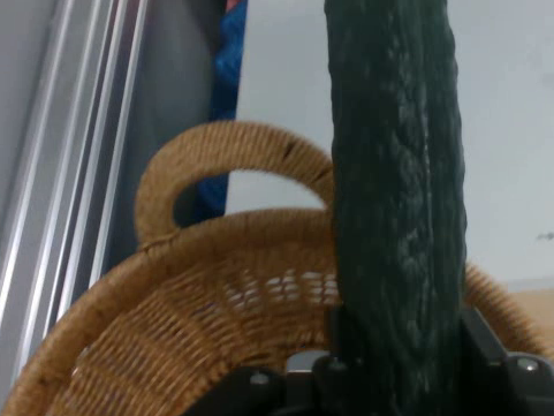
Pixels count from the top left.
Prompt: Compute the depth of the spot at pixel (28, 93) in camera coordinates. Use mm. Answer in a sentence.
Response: The distance between the lens and the spot at pixel (28, 93) is 606 mm.

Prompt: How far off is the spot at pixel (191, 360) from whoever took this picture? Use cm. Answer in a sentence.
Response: The spot at pixel (191, 360) sits 37.6 cm from the camera.

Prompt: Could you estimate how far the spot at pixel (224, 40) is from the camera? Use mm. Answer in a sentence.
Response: From where the picture was taken, the spot at pixel (224, 40) is about 763 mm away.

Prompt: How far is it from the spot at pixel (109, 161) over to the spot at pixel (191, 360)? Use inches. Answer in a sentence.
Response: Measured in 3D, the distance from the spot at pixel (109, 161) to the spot at pixel (191, 360) is 10.6 in.

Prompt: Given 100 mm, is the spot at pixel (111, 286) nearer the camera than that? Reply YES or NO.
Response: NO.

